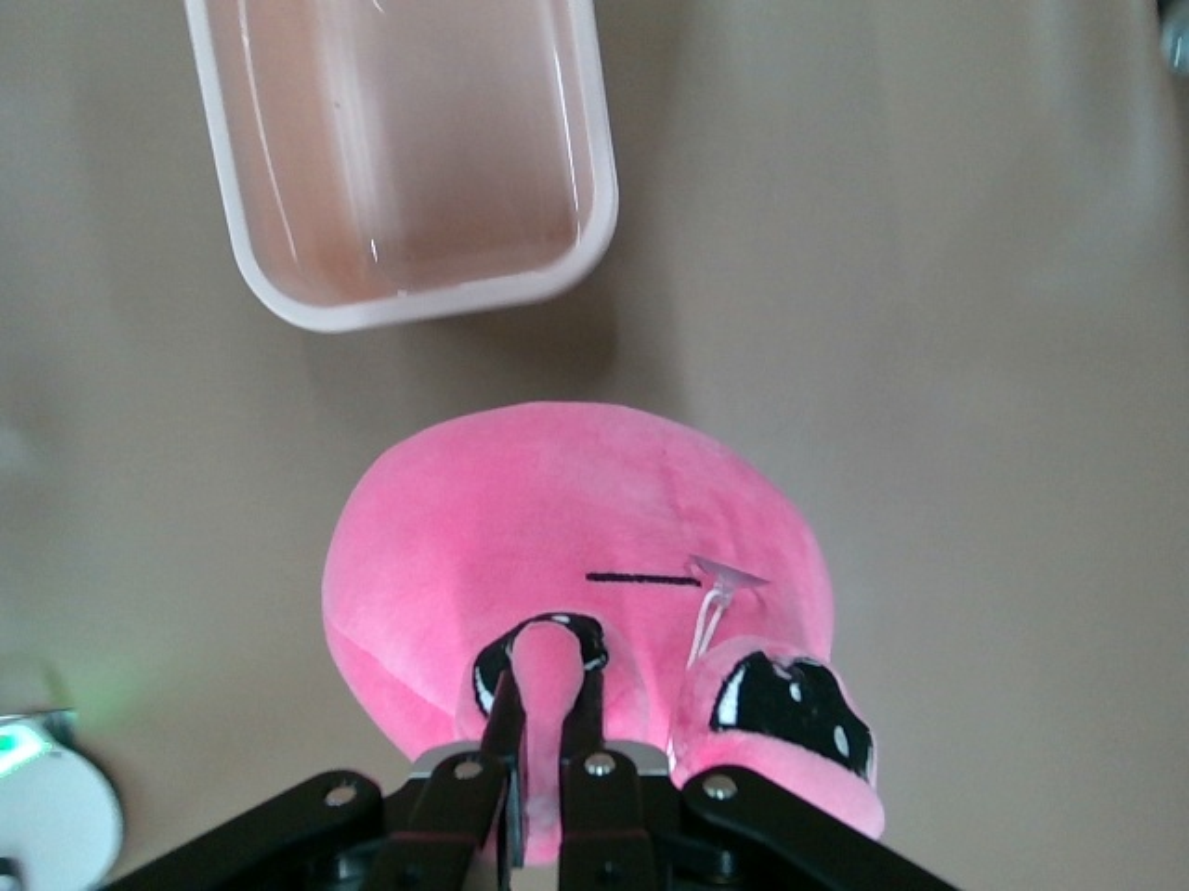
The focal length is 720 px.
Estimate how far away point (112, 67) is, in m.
0.568
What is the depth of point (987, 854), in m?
0.575
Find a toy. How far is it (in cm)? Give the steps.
Pixel: (543, 539)
Edges: (332, 648), (830, 609)
Span in the image = √((830 − 332)² + (648 − 609)²) = 500 px
Real span ≈ 15.8 cm
Depth = focal length × real span ÷ span in the image = 720 × 15.8 ÷ 500 = 22.8 cm
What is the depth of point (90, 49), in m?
0.568
